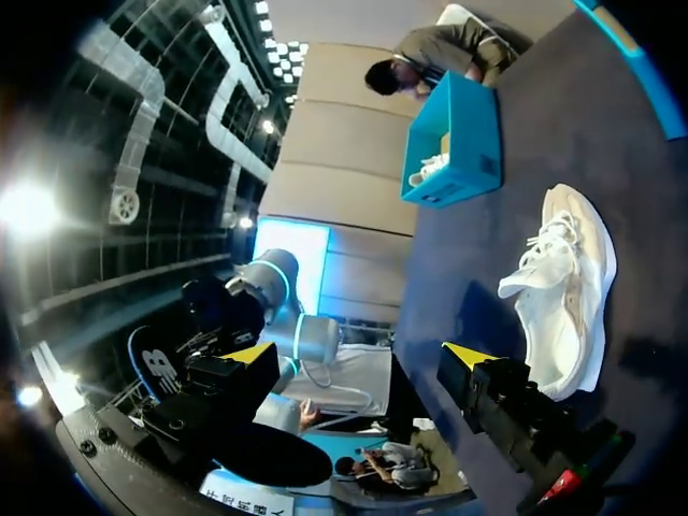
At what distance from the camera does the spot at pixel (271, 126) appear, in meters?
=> About 5.542 m from the camera.
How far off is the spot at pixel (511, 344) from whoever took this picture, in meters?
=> 0.328 m.
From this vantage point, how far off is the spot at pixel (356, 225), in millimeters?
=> About 2043 mm from the camera.
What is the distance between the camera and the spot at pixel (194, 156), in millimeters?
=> Estimated at 3903 mm.
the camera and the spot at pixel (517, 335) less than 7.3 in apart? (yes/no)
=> no
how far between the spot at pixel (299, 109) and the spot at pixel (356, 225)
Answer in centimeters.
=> 152.3 cm or so.
